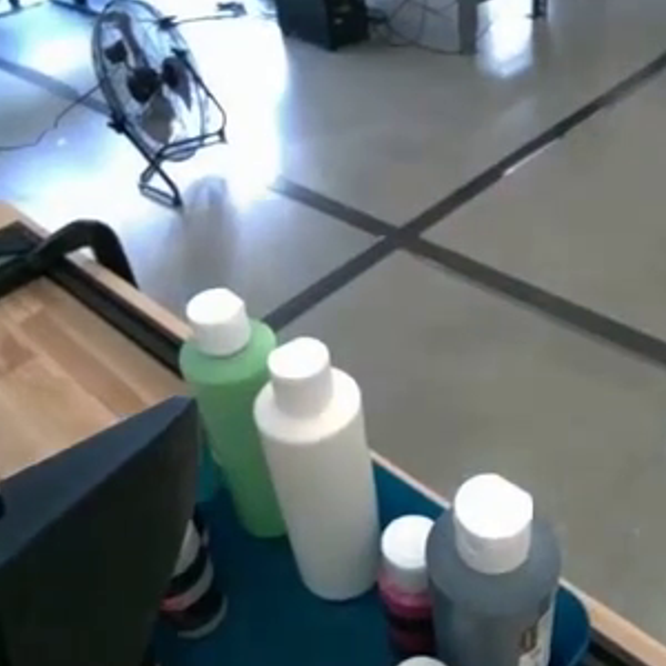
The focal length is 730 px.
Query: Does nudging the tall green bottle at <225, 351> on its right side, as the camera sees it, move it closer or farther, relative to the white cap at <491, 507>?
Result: farther
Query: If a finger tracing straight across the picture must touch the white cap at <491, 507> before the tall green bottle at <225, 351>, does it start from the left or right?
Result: right
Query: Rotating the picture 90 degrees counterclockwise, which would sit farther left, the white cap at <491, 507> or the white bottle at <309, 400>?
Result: the white bottle
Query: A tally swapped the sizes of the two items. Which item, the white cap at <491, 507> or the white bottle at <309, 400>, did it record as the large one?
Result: the white cap
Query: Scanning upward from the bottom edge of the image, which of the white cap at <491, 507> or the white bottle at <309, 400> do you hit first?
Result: the white cap
